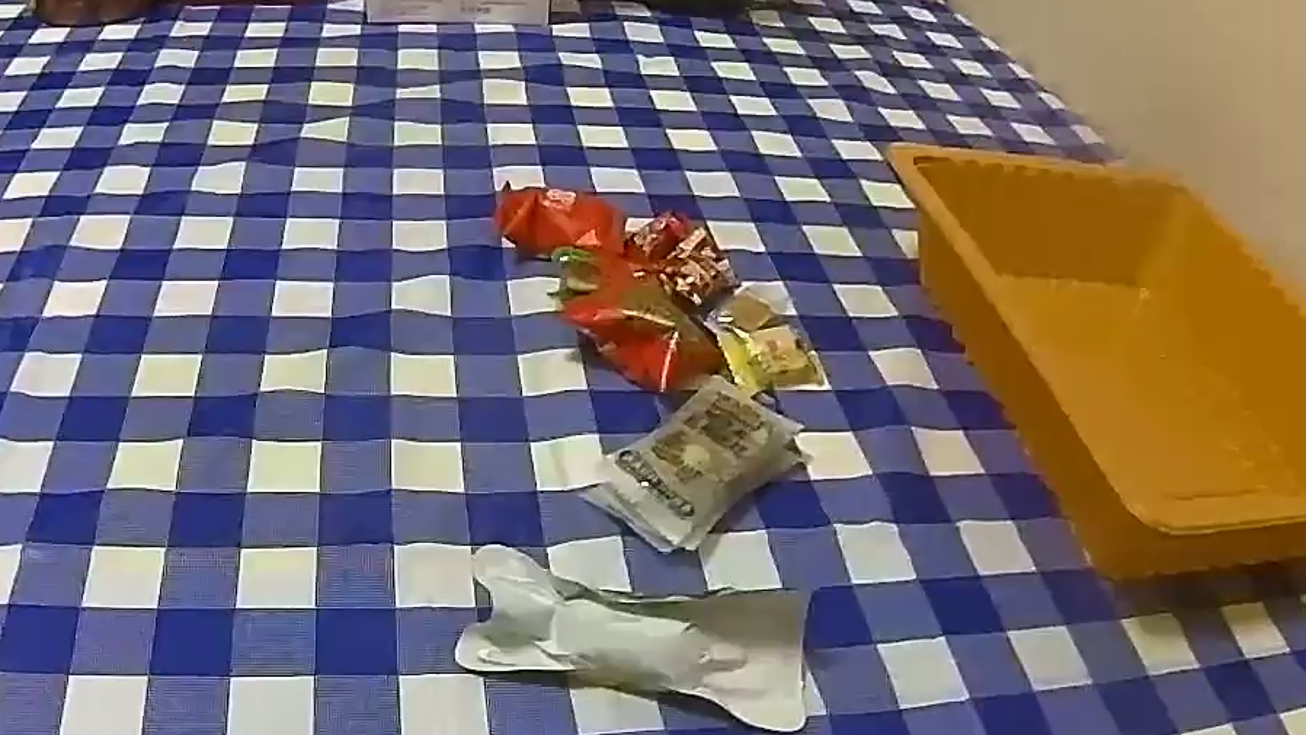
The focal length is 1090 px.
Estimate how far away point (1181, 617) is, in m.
0.410
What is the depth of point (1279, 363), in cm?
50.3
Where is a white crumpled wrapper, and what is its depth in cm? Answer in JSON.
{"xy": [642, 639], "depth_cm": 35.0}
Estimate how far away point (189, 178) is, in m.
0.549
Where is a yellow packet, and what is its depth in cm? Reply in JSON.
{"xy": [767, 355], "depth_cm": 47.8}
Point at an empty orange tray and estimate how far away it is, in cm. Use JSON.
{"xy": [1299, 383], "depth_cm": 48.8}
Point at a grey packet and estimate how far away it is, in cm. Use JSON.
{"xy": [692, 466], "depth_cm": 40.7}
